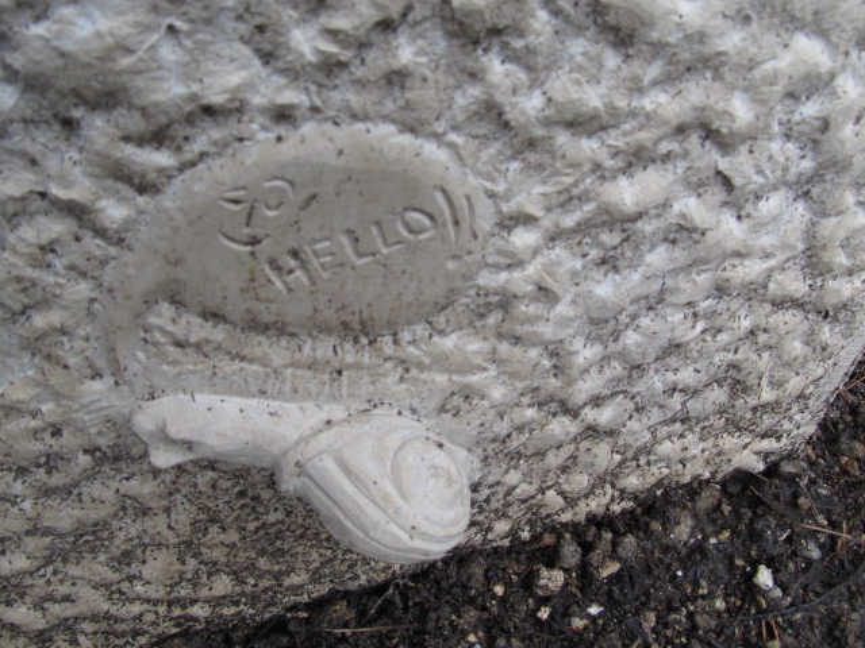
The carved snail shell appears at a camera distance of 39 centimeters.
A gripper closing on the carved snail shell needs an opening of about 6 centimeters.
